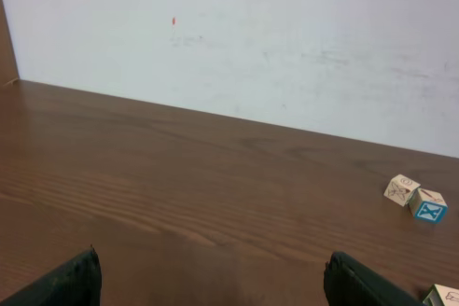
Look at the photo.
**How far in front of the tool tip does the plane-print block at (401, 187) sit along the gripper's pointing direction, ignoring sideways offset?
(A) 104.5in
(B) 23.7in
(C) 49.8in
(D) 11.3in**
D

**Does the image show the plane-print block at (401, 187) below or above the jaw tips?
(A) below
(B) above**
B

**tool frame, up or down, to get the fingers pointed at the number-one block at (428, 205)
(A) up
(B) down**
B

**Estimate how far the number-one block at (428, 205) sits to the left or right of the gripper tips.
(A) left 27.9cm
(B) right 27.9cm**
B

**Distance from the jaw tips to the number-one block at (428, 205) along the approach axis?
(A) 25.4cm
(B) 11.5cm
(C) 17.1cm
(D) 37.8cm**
A

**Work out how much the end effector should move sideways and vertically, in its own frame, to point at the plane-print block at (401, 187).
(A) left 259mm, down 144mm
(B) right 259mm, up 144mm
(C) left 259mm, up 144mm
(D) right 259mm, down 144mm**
D

